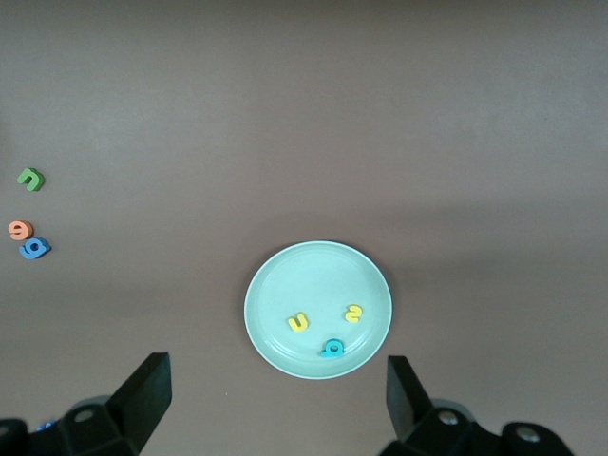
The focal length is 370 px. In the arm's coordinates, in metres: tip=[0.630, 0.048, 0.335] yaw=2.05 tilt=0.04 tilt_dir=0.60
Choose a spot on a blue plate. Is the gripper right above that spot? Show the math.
Blue plate: at (319, 304)
Where the gripper would land: (294, 234)
Gap right in the picture ≈ 0.033 m
Gap up in the picture ≈ -0.098 m
Picture right, in the arm's axes = (cos(yaw), sin(yaw)) = (cos(2.05), sin(2.05)) = (-0.461, 0.887)
Picture up, in the arm's axes = (-sin(yaw), cos(yaw)) = (-0.887, -0.461)
Move = gap right × picture right + gap up × picture up = 0.033 × (-0.461, 0.887) + (-0.098) × (-0.887, -0.461) = (0.072, 0.074) m
New position = tip + move = (0.630, 0.048) + (0.072, 0.074) = (0.702, 0.122) m
Length of the move = √(0.072² + 0.074²) = 0.103 m
Lined up (within 0.02 m)? 0.103 ≥ 0.02, so no
